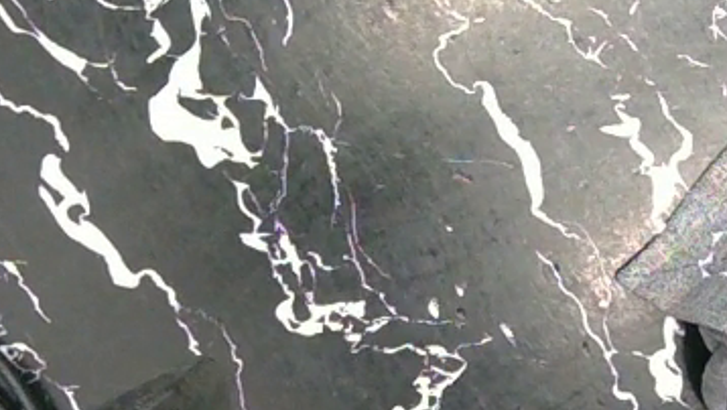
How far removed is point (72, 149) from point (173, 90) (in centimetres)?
4.0

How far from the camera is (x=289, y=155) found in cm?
31.3

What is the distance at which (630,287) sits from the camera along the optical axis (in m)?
0.309

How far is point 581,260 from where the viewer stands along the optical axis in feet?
1.026

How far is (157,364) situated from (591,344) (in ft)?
0.519

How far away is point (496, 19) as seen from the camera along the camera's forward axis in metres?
0.303

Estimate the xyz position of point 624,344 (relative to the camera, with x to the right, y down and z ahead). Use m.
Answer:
(0.098, 0.052, 0.316)

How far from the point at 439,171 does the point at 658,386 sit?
0.117 meters

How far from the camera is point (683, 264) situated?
306 millimetres

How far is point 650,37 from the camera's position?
30.1cm

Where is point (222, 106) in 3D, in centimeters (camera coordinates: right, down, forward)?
(-4.6, -3.3, 31.2)

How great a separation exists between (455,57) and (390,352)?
10.8cm

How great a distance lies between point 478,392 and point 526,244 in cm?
5.9

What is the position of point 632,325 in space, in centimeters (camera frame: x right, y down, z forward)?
(10.1, 4.5, 31.5)

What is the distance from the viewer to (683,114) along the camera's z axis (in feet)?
0.998

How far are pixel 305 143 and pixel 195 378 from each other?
18.0 cm

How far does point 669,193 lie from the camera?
0.308m

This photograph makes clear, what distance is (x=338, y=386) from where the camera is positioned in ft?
1.061
